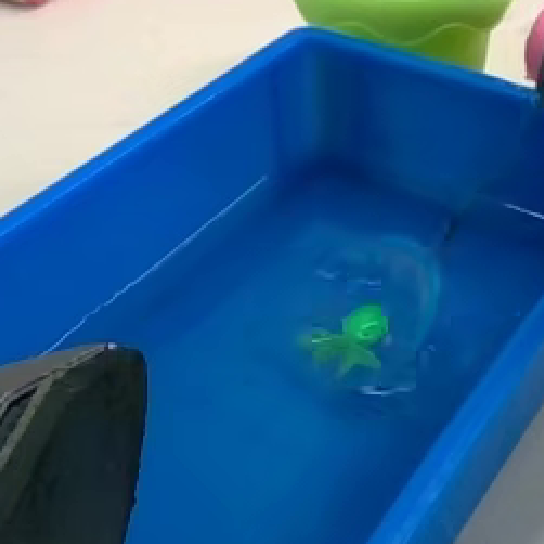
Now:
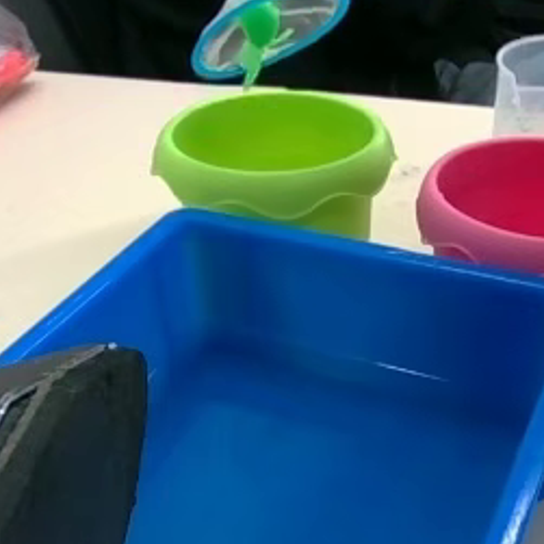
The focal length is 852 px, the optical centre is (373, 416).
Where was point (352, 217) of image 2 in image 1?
[465, 47]
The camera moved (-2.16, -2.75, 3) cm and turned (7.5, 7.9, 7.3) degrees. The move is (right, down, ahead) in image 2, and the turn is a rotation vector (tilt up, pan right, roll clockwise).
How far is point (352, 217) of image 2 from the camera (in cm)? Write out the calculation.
Same point in image 1: (465, 47)
Lens distortion: small
With the camera's turn undone = (465, 47) rotated by (-7.5, -7.9, -7.3) degrees = (307, 173)
Shift in x = 307 - 352 = -45 px
Pixels from centre = 307 - 373 = -66 px
Depth = (focal length * move right - pixels from centre * move ahead) / shift = (852 * (-2.16) - (-66) * 3) / (-45) = (-1840.32 - (-198)) / (-45) = -1642.32 / (-45) = 36.5 cm
